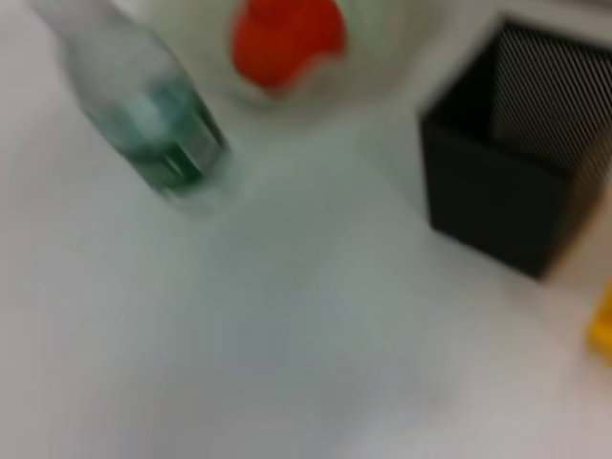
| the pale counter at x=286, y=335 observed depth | 33 cm |
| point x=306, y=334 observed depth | 33 cm |
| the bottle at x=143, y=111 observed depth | 31 cm |
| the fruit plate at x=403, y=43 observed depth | 42 cm |
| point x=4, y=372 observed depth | 37 cm |
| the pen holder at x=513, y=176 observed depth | 25 cm |
